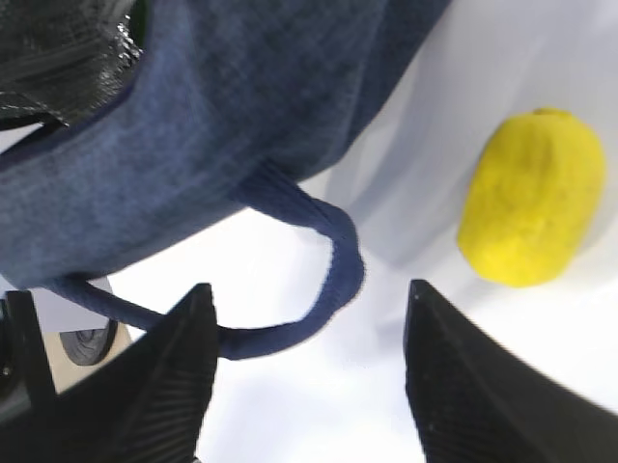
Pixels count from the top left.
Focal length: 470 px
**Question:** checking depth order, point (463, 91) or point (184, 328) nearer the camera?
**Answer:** point (184, 328)

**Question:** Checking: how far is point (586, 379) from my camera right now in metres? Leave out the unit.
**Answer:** 0.201

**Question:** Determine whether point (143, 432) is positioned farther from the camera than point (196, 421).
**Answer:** no

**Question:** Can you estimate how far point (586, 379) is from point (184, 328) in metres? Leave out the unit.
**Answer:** 0.182

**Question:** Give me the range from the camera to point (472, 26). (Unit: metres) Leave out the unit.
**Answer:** 0.206

